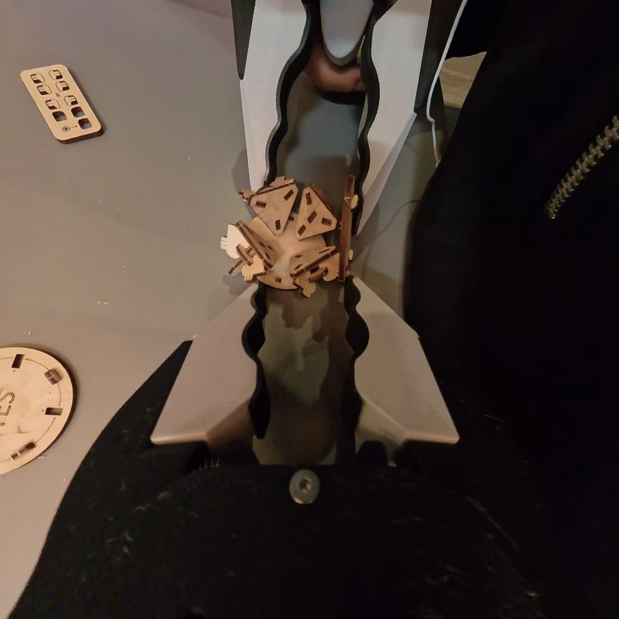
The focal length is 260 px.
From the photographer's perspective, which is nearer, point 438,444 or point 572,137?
point 438,444

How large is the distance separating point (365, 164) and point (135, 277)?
0.454 ft

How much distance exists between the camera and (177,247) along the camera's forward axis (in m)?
0.15

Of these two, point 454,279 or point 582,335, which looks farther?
point 454,279

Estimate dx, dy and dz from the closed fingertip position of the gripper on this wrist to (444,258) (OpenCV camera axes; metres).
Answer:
(0.081, -0.016, 0.002)

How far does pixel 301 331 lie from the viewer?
0.506ft

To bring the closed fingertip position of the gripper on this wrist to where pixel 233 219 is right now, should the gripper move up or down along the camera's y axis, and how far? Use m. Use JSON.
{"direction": "up", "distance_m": 0.042}

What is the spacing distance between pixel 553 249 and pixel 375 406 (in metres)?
0.10

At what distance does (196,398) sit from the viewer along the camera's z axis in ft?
0.23

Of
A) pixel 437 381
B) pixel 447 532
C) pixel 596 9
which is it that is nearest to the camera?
pixel 447 532

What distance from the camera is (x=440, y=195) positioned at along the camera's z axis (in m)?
0.17

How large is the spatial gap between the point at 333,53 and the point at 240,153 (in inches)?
3.07

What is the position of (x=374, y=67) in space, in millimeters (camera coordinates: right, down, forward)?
(31, -114, 122)

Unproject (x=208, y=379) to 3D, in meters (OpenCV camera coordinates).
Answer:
(-0.030, 0.021, 0.077)

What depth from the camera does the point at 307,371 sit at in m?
0.15

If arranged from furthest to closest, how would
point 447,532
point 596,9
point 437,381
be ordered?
point 596,9 > point 437,381 > point 447,532

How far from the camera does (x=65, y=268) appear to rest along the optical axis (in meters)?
0.14

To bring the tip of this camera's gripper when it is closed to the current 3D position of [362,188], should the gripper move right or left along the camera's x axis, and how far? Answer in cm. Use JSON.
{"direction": "right", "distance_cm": 2.9}

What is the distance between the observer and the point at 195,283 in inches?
5.82

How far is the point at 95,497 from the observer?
0.05 metres

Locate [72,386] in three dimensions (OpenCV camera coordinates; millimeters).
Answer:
(-110, 36, 121)

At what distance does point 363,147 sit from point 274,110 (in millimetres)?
49

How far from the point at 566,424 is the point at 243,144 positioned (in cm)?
22.6

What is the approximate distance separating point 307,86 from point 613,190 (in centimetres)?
20.9

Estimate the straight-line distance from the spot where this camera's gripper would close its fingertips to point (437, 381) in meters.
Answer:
0.09

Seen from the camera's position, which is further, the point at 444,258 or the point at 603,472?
the point at 444,258

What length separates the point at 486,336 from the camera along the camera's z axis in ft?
0.41
